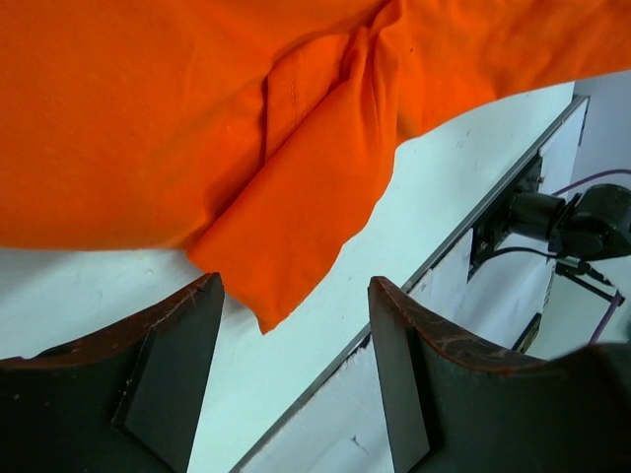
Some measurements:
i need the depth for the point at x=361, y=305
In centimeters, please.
36
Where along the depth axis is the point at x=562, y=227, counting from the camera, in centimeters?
47
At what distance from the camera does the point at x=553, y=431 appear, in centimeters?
4
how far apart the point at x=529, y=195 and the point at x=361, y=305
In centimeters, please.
32
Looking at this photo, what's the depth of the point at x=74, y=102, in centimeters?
12
